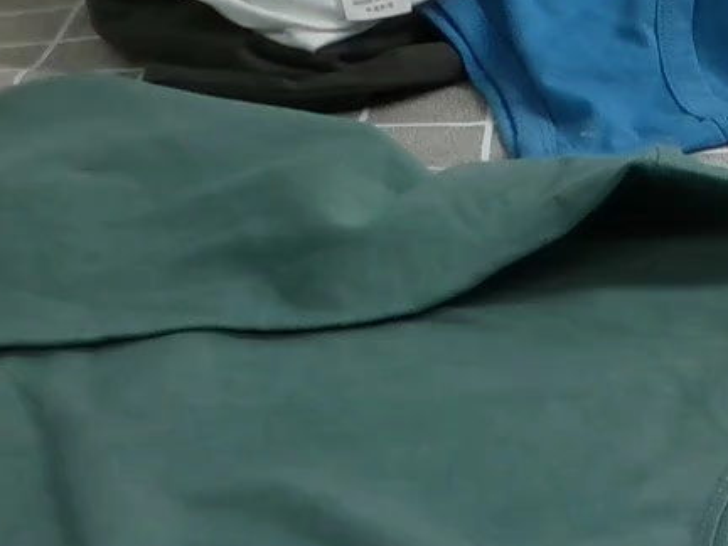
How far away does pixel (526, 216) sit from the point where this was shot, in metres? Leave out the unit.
0.465
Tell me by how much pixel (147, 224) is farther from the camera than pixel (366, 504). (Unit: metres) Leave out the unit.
0.128
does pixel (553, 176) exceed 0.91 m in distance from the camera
no
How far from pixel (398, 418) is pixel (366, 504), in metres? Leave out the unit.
0.037
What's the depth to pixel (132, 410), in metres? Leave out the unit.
0.446
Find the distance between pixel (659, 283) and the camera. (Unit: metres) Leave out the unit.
0.458
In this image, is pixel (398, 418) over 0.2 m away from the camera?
yes
